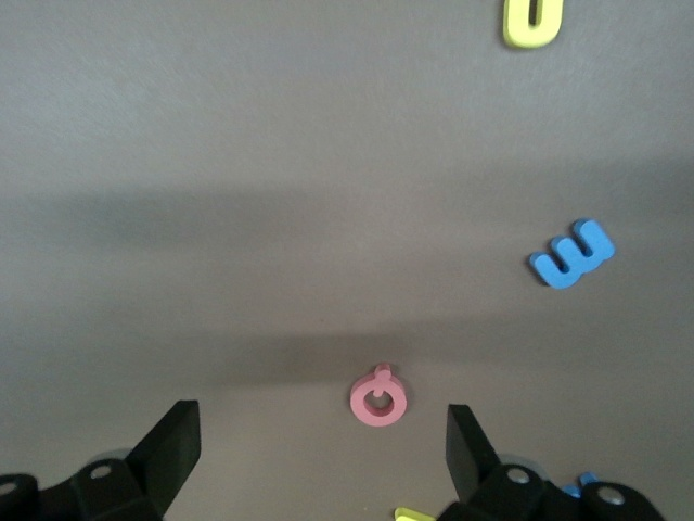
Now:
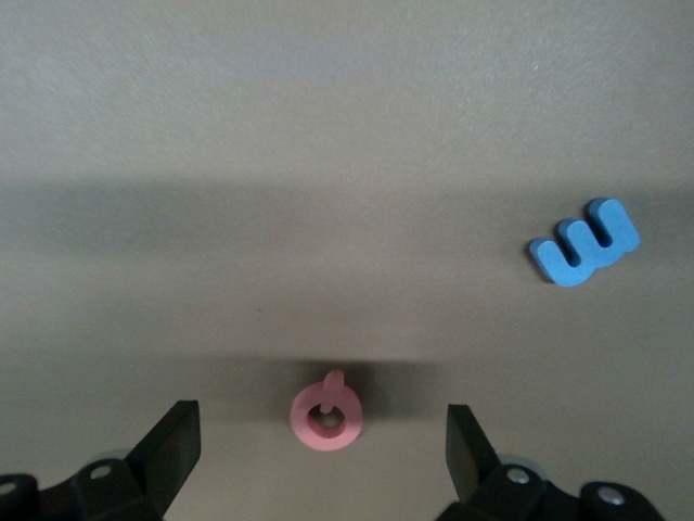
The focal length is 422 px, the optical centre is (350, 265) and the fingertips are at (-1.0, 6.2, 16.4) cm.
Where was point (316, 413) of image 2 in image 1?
[370, 397]
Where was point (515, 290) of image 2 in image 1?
[519, 292]
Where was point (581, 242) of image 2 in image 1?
[569, 254]
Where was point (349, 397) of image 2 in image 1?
[396, 384]
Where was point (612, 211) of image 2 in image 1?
[591, 229]
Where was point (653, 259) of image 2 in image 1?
[627, 262]
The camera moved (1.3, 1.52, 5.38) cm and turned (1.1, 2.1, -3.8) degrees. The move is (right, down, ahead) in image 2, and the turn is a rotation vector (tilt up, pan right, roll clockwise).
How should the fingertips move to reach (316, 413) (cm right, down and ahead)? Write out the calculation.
Match in image 1: (370, 397)
Lens distortion: small
With the camera's turn undone = (370, 397) rotated by (-1.1, -2.1, 3.8) degrees = (345, 406)
Parallax in x = 345 - 316 = 29 px
Pixels from centre = 345 - 350 = -5 px
Depth = (focal length * move right - pixels from centre * move ahead) / parallax = (422 * 1.3 - (-5) * 5.38) / 29 = (548.6 - (-26.9)) / 29 = 575.5 / 29 = 19.8 cm
Right of the camera = (x - centre x) * depth / focal length = (316 - 350) * 19.8 / 422 = -1.6 cm
Down from the camera = (y - centre y) * depth / focal length = (413 - 265) * 19.8 / 422 = 6.9 cm
Offset = (right, down, depth) - fingertips = (-1.6, 6.9, 19.8) - (-1.0, 6.2, 16.4) = (-0.6, 0.7, 3.4) cm
Would the fingertips close on that exact spot? no
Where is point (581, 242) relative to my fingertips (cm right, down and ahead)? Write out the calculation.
Match in image 1: (569, 254)
Lens distortion: small
With the camera's turn undone = (569, 254) rotated by (-1.1, -2.1, 3.8) degrees = (550, 276)
Parallax in y = 276 - 242 = 34 px
Pixels from centre = 276 - 265 = 11 px
Depth = (focal length * move down - pixels from centre * move ahead) / parallax = (422 * 1.52 - 11 * 5.38) / 34 = (641.44 - 59.18) / 34 = 582.26 / 34 = 17.1 cm
Right of the camera = (x - centre x) * depth / focal length = (581 - 350) * 17.1 / 422 = 9.4 cm
Down from the camera = (y - centre y) * depth / focal length = (242 - 265) * 17.1 / 422 = -0.9 cm
Offset = (right, down, depth) - fingertips = (9.4, -0.9, 17.1) - (-1.0, 6.2, 16.4) = (10.4, -7.1, 0.7) cm
Would the fingertips close on that exact spot? no
